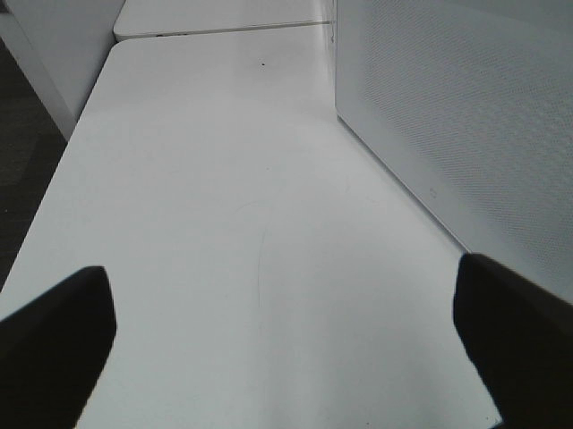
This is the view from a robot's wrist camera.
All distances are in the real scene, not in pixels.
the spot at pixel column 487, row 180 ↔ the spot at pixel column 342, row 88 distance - 215 mm
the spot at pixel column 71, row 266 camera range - 439 mm
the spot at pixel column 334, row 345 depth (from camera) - 366 mm
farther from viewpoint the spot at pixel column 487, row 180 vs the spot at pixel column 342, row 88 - the spot at pixel column 342, row 88
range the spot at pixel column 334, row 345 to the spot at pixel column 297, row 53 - 440 mm
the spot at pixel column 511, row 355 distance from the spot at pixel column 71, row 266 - 431 mm
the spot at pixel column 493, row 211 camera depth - 351 mm
